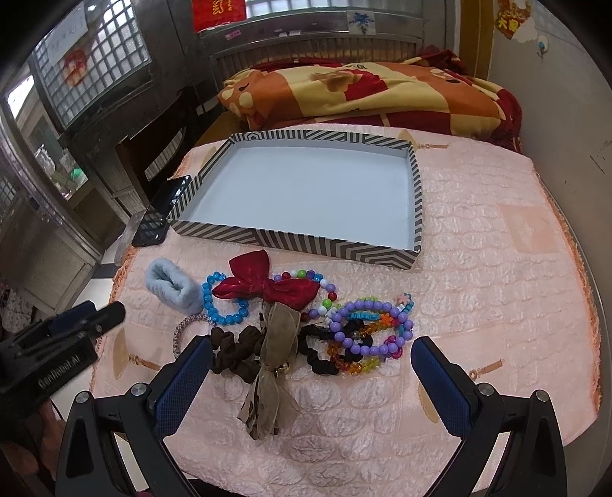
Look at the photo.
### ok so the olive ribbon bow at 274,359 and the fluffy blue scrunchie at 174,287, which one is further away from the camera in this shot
The fluffy blue scrunchie is the farther one.

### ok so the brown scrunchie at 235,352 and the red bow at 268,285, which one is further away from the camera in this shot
The red bow is the farther one.

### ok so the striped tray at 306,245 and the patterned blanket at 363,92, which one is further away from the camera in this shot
The patterned blanket is the farther one.

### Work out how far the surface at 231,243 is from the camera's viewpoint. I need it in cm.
Looks like 29.3 cm.

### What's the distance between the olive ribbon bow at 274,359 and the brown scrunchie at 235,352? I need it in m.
I'd say 0.041 m.

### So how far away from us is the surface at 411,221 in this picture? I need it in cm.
26.6 cm.

